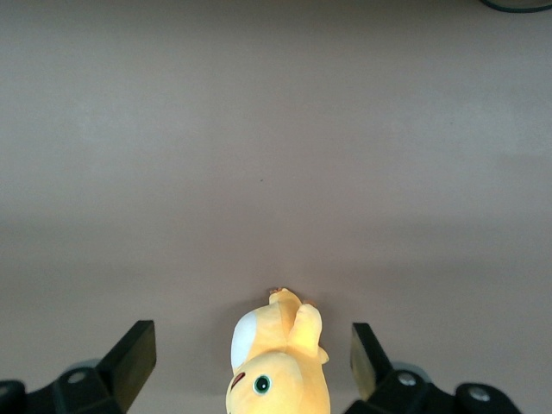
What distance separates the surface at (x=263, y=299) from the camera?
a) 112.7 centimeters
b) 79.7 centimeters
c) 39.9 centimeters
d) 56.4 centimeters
d
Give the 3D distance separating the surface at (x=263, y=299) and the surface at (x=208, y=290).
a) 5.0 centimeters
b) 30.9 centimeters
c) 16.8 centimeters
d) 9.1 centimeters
d
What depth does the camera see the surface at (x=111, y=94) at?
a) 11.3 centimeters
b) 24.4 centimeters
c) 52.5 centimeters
c
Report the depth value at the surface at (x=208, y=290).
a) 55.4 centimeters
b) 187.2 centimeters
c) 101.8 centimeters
a
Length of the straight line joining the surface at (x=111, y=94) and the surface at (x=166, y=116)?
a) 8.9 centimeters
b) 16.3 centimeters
a
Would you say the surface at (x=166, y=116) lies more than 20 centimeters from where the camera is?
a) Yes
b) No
a
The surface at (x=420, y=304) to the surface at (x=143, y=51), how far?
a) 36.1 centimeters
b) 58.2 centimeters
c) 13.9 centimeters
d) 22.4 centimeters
b
